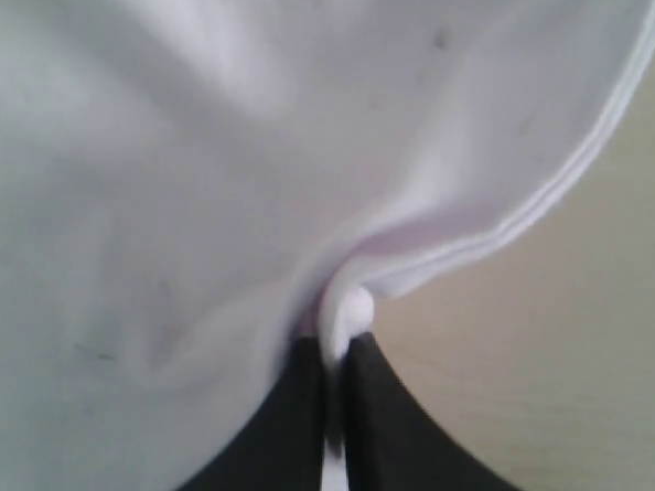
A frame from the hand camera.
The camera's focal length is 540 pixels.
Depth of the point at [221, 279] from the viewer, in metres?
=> 0.170 m.
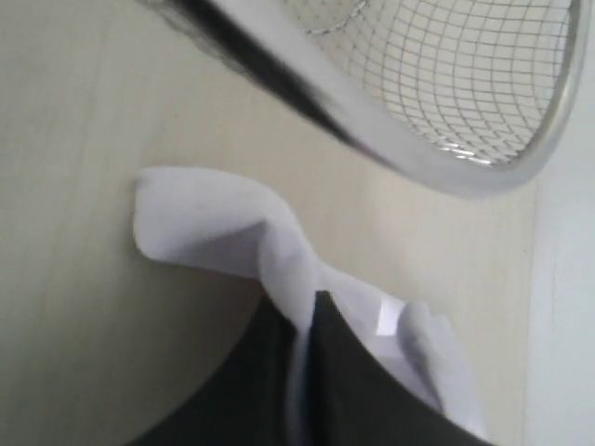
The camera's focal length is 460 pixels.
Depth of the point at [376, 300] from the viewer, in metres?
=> 0.173 m.
